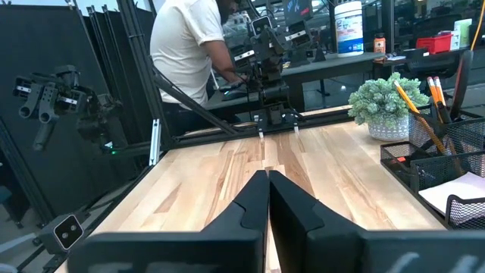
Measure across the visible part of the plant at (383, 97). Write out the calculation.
True size ~ 10.1 cm
Edge pixels: (370, 80), (399, 118)
Size in pixels = sqrt((399 - 370)**2 + (118 - 80)**2) = 48 px
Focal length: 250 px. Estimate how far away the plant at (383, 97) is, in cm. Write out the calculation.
Distance = focal length * true size / size in pixels = 250 * 10.1 / 48 = 52.6 cm
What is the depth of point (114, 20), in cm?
245.7
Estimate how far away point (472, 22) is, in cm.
204.3
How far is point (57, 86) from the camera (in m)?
0.637
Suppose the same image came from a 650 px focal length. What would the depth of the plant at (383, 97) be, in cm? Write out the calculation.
Distance = focal length * true size / size in pixels = 650 * 10.1 / 48 = 136.8 cm
